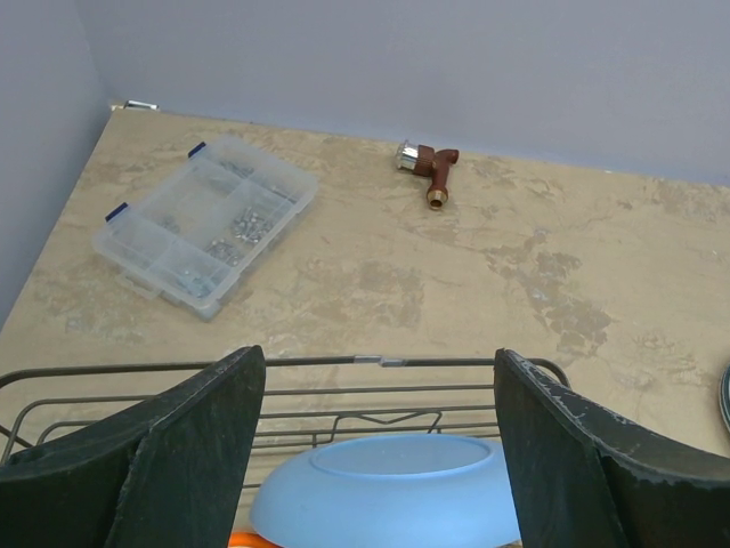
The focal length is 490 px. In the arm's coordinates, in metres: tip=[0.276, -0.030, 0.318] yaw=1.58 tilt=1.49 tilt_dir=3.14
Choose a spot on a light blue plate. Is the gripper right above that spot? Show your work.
Light blue plate: at (380, 491)
Going straight down, the gripper lands at: (340, 486)
Gap right in the image: about 0.020 m
Gap up in the image: about -0.004 m
Image right, in the arm's axes = (cos(yaw), sin(yaw)) = (cos(1.58), sin(1.58)) = (-0.009, 1.000)
Image up, in the arm's axes = (-sin(yaw), cos(yaw)) = (-1.000, -0.009)
Move = gap right * image right + gap up * image up = 0.020 * (-0.009, 1.000) + (-0.004) * (-1.000, -0.009) = (0.004, 0.020) m
Goal = tip + move = (0.276, -0.030) + (0.004, 0.020) = (0.280, -0.010) m
Length of the move = sqrt(0.004^2 + 0.020^2) = 0.02040 m
Lined up (within 0.02 m)? 0.02040 >= 0.02, so no
